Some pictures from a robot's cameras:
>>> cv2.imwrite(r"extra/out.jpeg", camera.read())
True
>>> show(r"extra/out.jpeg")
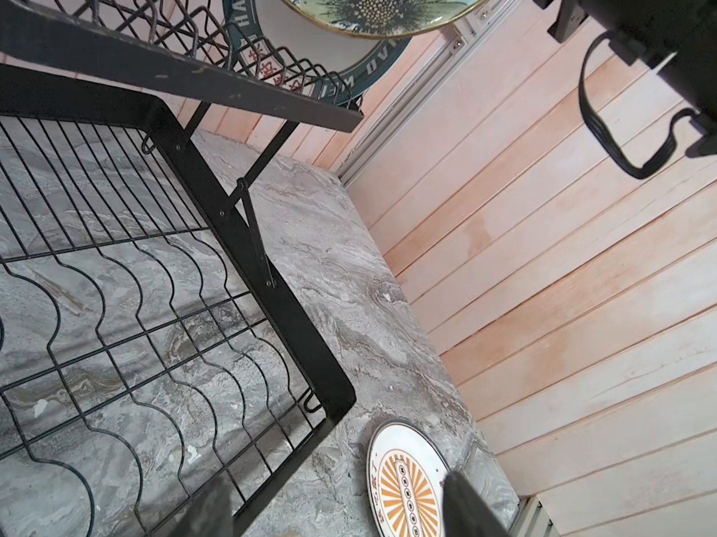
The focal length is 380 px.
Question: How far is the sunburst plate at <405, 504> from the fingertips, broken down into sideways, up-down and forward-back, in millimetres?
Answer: right: 87 mm, down: 348 mm and forward: 235 mm

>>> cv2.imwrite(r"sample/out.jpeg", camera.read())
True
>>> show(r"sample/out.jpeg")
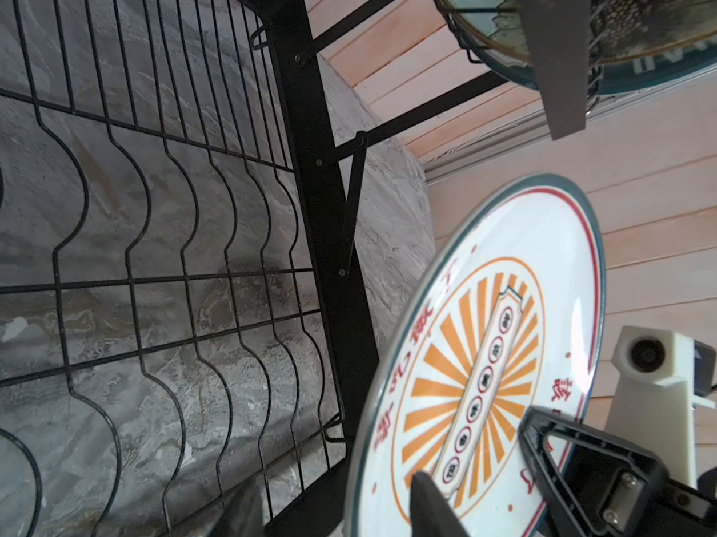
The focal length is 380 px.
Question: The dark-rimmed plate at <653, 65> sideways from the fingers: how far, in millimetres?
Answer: right: 170 mm

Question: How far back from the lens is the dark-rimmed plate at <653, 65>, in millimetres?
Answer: 201 mm

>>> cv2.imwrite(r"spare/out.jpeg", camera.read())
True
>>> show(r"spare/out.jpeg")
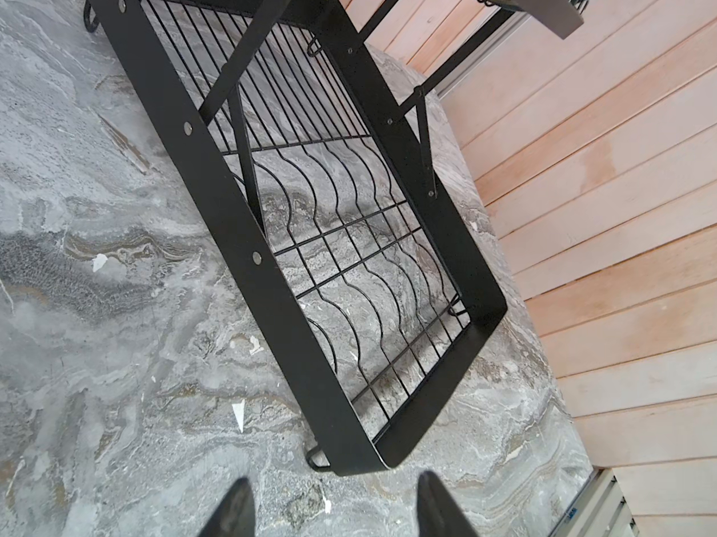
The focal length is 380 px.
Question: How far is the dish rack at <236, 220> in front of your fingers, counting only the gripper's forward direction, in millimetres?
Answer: 184 mm

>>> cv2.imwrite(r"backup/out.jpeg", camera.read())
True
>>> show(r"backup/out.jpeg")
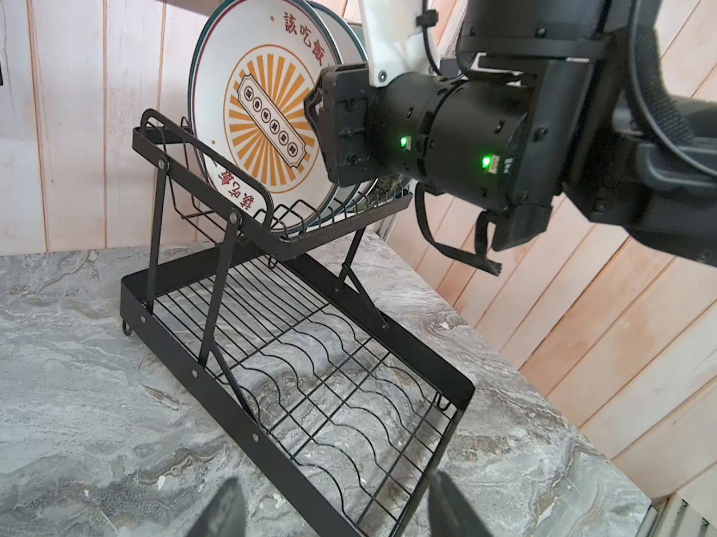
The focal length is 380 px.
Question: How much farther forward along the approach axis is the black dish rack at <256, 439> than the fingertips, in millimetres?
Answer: 211 mm

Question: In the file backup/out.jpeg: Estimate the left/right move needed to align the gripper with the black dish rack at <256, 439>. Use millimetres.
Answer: left: 75 mm

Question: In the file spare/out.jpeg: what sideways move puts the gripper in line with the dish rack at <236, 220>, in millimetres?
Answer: left: 63 mm

